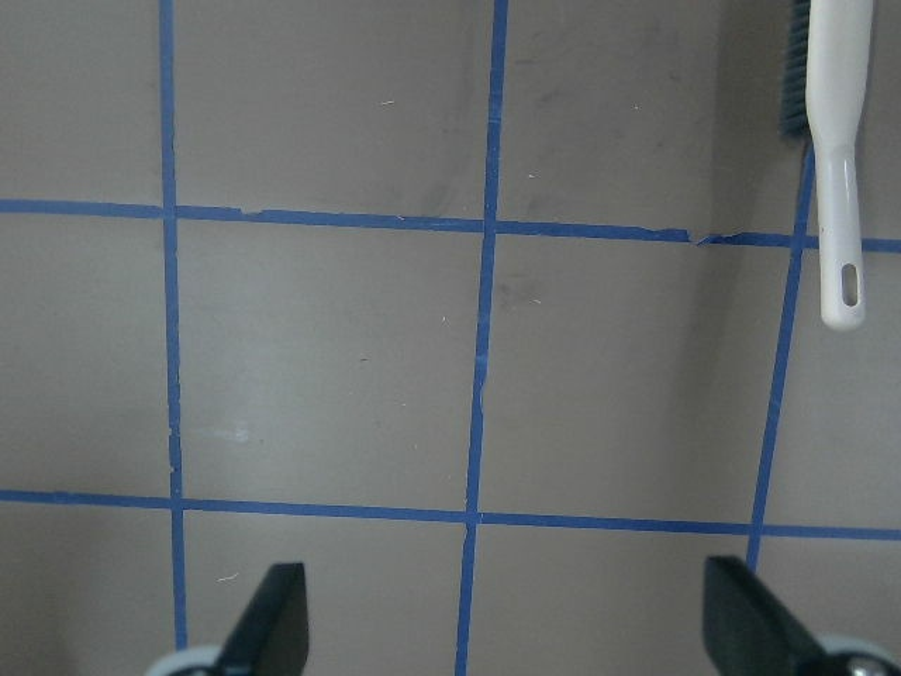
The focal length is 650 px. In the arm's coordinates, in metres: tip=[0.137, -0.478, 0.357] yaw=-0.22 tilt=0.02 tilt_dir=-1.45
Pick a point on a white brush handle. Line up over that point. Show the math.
White brush handle: at (839, 21)
Going straight down, the gripper lands at: (470, 359)
Offset right in the image ≈ 0.243 m
Offset up in the image ≈ 0.224 m
Image right, in the arm's axes = (cos(yaw), sin(yaw)) = (cos(-0.22), sin(-0.22)) = (0.976, -0.218)
Image up, in the arm's axes = (-sin(yaw), cos(yaw)) = (0.218, 0.976)
Move = offset right · image right + offset up · image up = 0.243 · (0.976, -0.218) + 0.224 · (0.218, 0.976) = (0.286, 0.166) m
New position = tip + move = (0.137, -0.478) + (0.286, 0.166) = (0.423, -0.312) m
Distance to move = √(0.286² + 0.166²) = 0.331 m
Lined up to begin with (within 0.02 m)? 0.331 ≥ 0.02, so no
